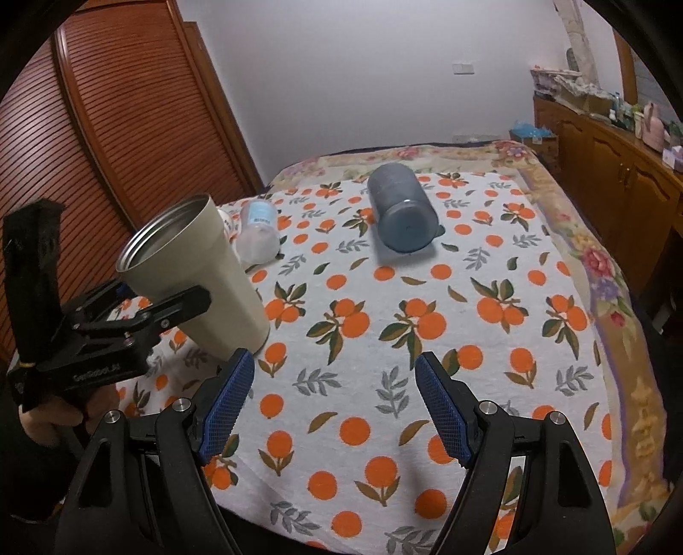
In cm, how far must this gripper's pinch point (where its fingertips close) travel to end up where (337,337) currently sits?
8.8

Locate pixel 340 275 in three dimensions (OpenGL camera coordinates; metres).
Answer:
(0.006, 0.008, -0.269)

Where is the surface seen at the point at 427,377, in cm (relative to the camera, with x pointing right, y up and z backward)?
(4.0, -4.0, -10.1)

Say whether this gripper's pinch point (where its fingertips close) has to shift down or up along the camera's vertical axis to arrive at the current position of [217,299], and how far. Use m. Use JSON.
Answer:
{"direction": "up", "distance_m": 0.024}

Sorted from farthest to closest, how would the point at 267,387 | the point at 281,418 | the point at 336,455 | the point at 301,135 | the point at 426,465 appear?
the point at 301,135 > the point at 267,387 > the point at 281,418 > the point at 336,455 > the point at 426,465

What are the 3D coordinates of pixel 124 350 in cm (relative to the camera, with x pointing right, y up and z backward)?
(-10.2, -3.3, -9.5)

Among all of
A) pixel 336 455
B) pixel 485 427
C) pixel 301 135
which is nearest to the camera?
pixel 485 427

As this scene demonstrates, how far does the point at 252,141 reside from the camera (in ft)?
6.940

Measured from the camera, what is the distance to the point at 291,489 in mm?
134

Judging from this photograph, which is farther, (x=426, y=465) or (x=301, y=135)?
(x=301, y=135)

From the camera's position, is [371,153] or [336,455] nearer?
[336,455]

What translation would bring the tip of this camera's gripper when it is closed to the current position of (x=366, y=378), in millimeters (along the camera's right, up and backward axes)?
(22, -33, -55)

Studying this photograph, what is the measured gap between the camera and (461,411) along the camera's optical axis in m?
0.072

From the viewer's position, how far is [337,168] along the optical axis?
120.5 centimetres

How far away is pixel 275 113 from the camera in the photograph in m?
1.883

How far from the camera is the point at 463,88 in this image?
139.7 centimetres

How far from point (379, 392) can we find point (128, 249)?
224 millimetres

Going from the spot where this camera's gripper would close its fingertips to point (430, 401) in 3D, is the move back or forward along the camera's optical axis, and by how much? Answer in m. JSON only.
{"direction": "back", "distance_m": 0.033}

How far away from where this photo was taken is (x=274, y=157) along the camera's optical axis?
2.213 m

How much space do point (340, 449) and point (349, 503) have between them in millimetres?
40

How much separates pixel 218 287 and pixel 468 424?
0.547 feet

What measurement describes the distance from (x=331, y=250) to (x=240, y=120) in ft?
7.757

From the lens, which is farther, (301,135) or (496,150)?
(301,135)

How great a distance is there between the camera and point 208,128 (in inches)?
40.65

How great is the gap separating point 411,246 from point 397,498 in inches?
8.76

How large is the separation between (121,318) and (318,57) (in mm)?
2122

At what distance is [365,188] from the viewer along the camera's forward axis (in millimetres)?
397
